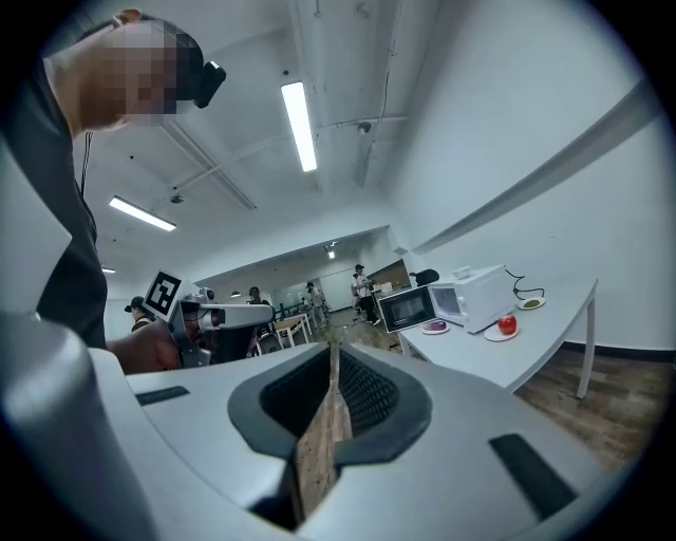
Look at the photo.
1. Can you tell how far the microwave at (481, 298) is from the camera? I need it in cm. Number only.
58.8
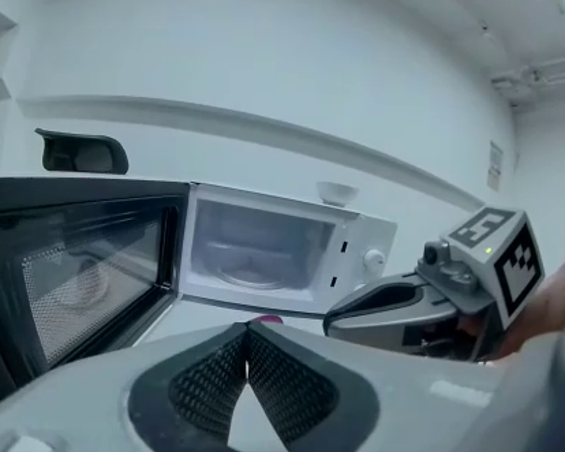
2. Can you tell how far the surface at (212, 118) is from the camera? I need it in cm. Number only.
128.2
